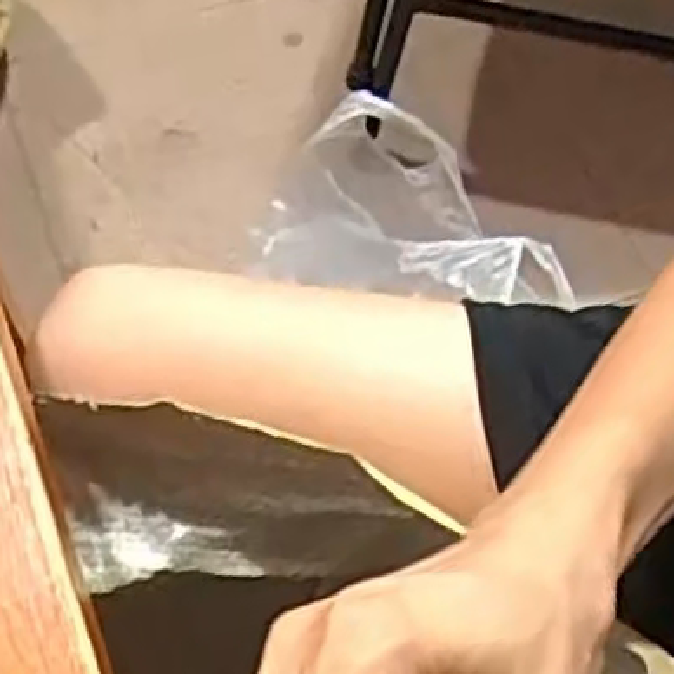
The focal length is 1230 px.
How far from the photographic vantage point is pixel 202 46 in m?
1.34

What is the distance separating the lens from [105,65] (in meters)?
1.31

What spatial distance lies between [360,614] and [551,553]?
2.15 inches

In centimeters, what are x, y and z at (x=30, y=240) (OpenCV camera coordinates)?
(-27.7, -8.8, 113.7)

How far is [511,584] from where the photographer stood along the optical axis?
0.27 meters

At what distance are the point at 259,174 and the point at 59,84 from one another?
0.23 metres

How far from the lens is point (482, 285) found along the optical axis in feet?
2.88

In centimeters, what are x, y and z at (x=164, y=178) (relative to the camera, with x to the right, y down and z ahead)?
(-17.0, -15.7, 122.9)

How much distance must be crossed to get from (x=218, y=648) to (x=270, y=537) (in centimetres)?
12.1

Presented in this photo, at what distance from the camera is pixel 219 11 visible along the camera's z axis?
4.461ft

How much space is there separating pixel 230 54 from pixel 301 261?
439mm

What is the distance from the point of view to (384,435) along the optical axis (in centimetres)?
47.7

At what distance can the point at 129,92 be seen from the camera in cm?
128.7

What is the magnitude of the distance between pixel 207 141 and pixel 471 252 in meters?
0.46

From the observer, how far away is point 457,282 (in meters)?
0.88

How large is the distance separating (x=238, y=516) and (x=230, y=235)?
2.326 feet

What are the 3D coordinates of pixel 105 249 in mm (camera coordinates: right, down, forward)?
(-216, -82, 1169)

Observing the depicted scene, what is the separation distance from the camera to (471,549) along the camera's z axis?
290 mm
